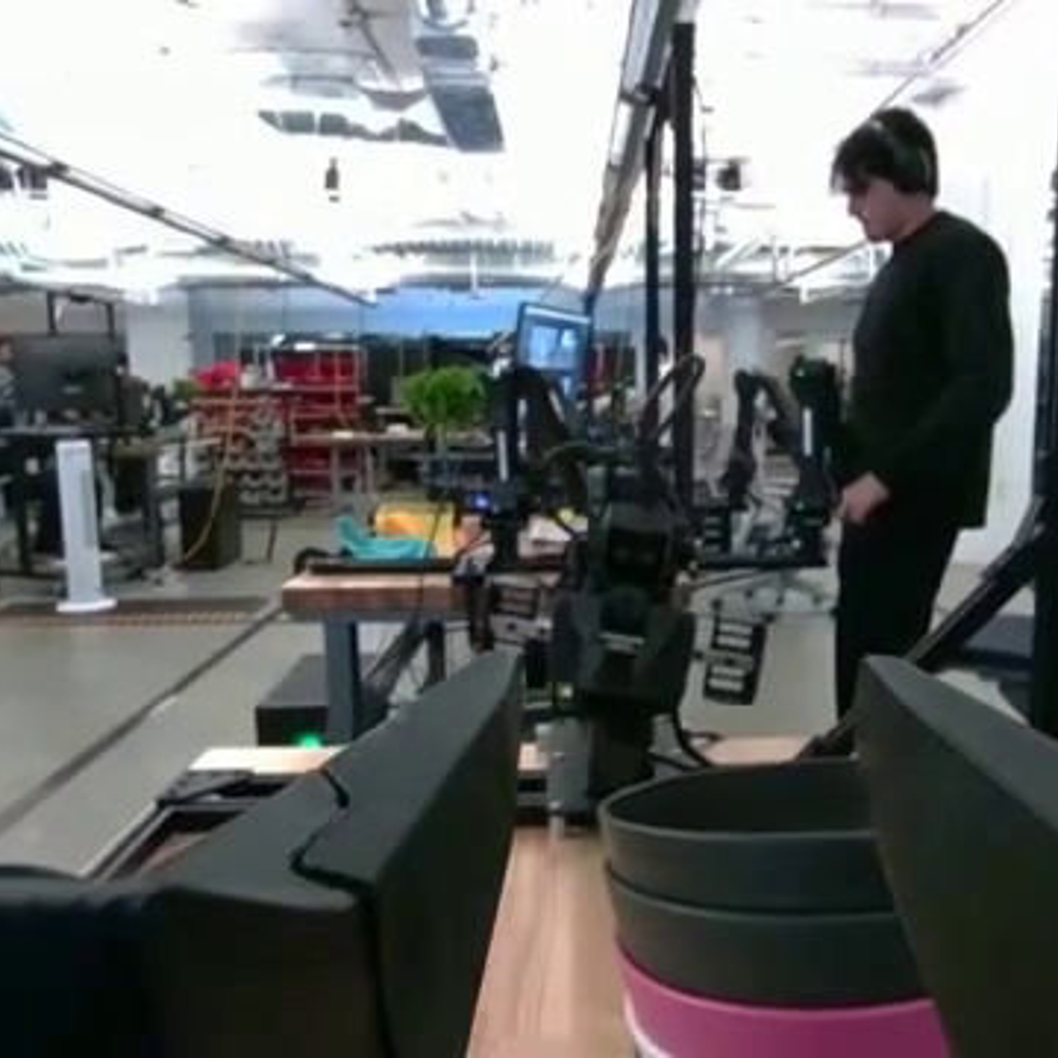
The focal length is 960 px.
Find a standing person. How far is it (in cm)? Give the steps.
Pixel: (921, 383)
Opposite edges: (847, 415), (1000, 415)
Span in pixels = 1000 - 847 = 153 px
Actual span: about 29.9 cm
Depth = focal length * actual span / span in pixels = 960 * 29.9 / 153 = 187.6 cm
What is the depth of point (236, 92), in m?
4.850
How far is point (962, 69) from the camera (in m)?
4.515
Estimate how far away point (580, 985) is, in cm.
56.6
